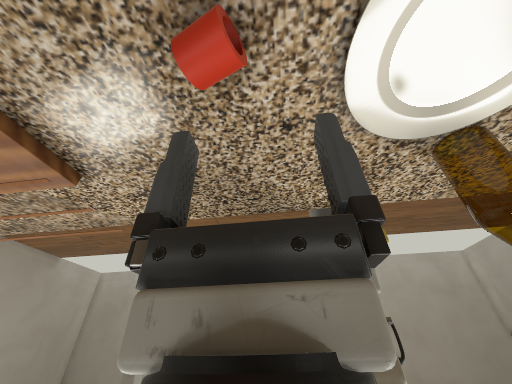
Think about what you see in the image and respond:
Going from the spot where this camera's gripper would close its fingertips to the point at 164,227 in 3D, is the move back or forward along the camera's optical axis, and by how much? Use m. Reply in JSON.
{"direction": "back", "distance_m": 0.034}

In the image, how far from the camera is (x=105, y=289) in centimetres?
401.7

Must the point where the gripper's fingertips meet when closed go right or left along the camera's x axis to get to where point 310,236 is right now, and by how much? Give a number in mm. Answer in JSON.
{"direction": "right", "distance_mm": 18}

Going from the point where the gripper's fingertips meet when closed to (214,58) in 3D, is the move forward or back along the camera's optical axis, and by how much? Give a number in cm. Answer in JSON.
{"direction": "forward", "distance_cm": 7.0}

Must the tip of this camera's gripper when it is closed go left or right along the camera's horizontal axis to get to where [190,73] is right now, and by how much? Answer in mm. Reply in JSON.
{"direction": "left", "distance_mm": 60}

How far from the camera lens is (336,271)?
0.199ft

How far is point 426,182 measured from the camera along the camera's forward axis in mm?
444

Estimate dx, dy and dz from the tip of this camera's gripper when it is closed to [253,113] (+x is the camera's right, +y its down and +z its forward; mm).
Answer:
(-2, -75, 177)

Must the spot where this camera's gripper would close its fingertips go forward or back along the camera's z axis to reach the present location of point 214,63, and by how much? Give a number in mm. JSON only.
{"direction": "forward", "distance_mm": 73}

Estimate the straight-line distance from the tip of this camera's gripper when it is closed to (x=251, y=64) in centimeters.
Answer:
16.7

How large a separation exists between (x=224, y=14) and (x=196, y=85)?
0.066 metres

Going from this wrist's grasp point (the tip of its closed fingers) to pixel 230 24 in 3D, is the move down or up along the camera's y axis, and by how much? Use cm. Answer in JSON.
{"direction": "up", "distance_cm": 12.7}

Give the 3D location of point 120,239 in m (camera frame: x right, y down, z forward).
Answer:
(-1.812, 0.635, 2.936)

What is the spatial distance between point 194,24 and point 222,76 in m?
0.046

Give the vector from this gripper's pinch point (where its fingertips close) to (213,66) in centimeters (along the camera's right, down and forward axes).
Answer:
(-3.7, -8.2, 7.6)

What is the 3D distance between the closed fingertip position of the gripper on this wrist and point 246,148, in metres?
0.234

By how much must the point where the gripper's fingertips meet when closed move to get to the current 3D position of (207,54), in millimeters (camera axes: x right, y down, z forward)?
(-41, -88, 68)

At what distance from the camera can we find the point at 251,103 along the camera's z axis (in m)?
0.291

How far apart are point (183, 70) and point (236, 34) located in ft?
0.215

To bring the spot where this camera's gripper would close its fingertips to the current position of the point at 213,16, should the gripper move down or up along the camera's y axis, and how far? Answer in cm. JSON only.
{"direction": "up", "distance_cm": 11.3}
